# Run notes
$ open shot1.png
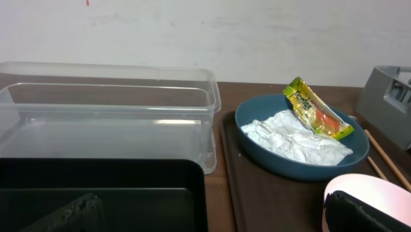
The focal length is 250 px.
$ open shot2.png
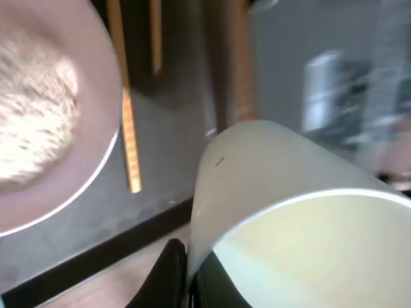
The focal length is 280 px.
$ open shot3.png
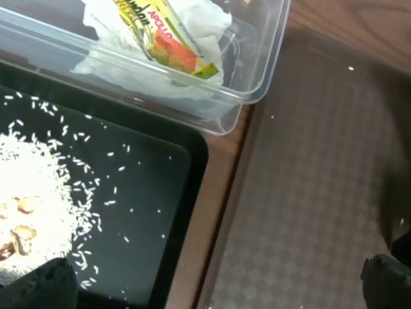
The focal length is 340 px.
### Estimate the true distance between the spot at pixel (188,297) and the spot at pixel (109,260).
8.3cm

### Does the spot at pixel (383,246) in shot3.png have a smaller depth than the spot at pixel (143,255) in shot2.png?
no

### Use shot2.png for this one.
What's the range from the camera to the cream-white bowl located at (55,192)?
12.9cm

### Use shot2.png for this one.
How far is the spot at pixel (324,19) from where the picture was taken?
17.3cm

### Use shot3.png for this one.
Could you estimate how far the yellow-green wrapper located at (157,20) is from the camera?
33.2cm

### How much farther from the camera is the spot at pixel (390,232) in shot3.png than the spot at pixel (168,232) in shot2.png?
15.4cm

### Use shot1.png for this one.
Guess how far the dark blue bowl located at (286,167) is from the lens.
32.1cm

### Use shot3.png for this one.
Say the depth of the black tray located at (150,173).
34.5cm

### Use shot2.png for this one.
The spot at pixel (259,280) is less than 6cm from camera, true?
no

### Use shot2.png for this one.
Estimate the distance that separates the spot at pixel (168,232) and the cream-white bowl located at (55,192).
12.4cm

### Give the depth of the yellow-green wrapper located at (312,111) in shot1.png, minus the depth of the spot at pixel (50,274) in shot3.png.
34.5cm

